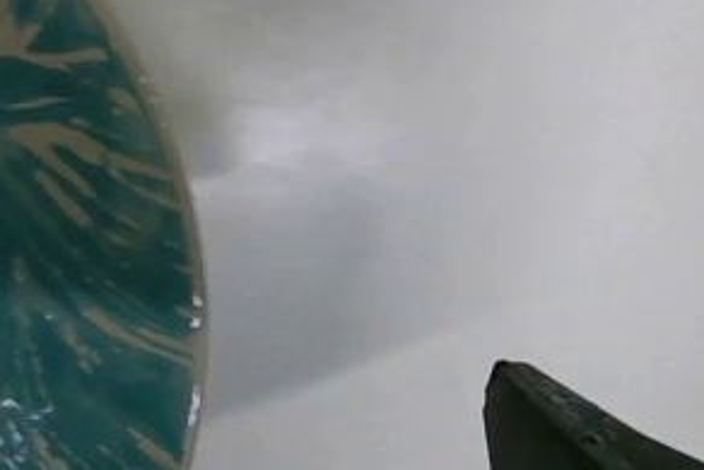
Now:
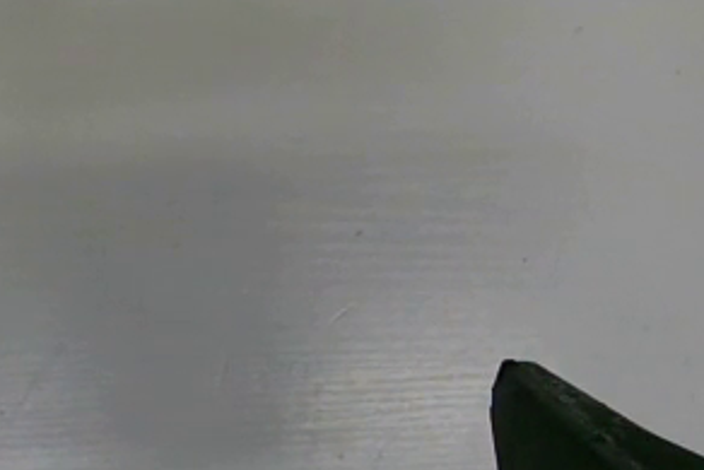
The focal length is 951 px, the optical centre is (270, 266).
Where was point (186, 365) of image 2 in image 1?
out of view
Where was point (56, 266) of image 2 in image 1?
out of view
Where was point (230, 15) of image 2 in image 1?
out of view
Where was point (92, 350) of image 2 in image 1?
out of view
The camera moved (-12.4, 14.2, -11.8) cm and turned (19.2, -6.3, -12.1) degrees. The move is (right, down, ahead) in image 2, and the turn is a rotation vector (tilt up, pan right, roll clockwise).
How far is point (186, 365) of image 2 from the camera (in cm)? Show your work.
Match in image 1: out of view, so can't triangulate
Depth ≈ 27.1 cm
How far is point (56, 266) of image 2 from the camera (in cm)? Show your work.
Match in image 1: out of view, so can't triangulate
Depth ≈ 25.3 cm
